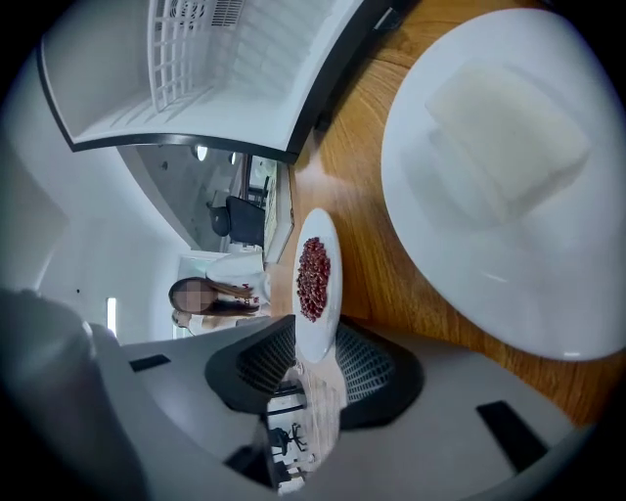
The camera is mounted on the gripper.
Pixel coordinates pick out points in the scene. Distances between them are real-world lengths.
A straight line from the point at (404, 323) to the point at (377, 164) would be 11.4 cm long.
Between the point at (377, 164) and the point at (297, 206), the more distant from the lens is the point at (297, 206).
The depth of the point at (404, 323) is 7.6 cm.
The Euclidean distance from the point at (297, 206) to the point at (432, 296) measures 24.6 cm.
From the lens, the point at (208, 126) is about 14.1 cm away.
